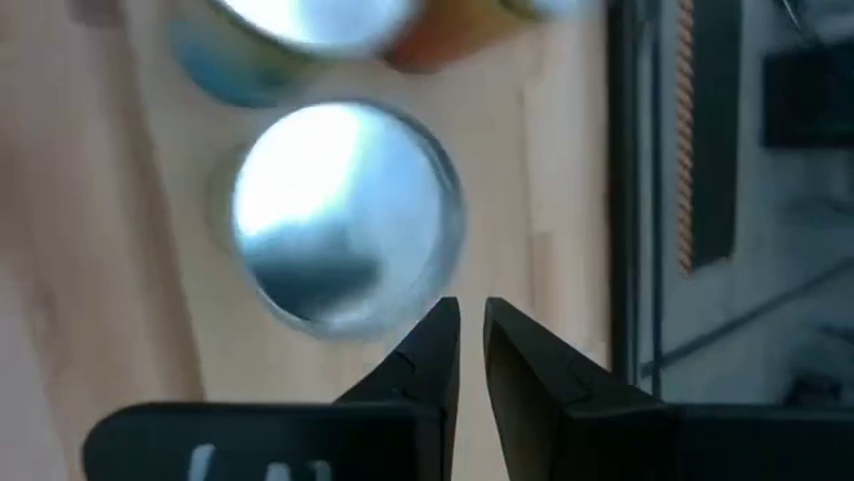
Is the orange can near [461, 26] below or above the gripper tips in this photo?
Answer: Above
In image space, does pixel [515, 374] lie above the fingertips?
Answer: No
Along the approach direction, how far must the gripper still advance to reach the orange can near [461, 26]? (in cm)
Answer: Around 14.2 centimetres
